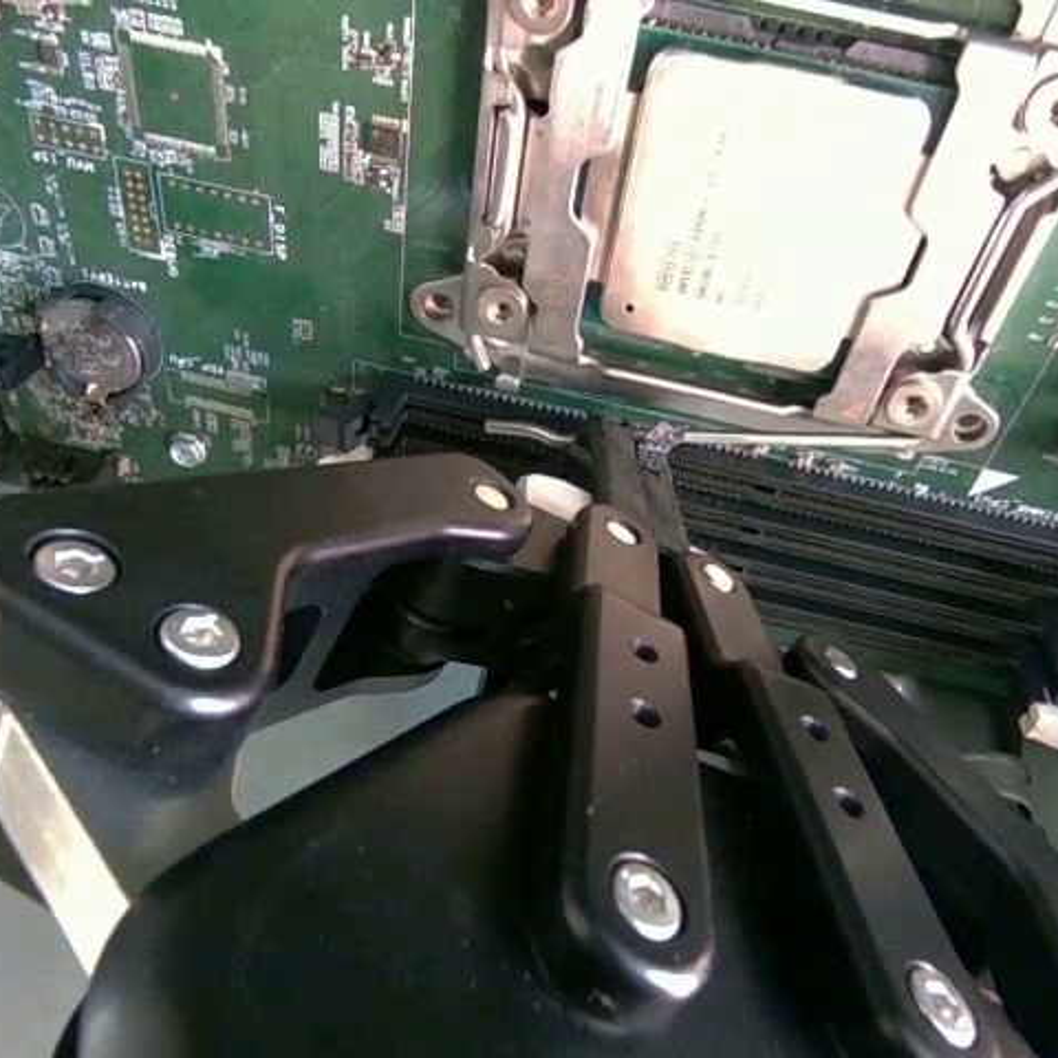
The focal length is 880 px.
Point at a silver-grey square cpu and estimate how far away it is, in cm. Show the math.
Position in the image: (770, 210)
Edge pixels: (624, 184), (918, 246)
Apparent span = sqrt((918 - 624)^2 + (246 - 184)^2) = 300 px
Real span ≈ 4.3 cm
Distance = focal length * real span / apparent span = 880 * 4.3 / 300 = 12.6 cm
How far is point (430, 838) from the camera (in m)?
0.067
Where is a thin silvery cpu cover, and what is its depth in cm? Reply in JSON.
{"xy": [538, 210], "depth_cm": 13.2}
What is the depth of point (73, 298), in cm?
16.1
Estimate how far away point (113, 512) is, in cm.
7.8
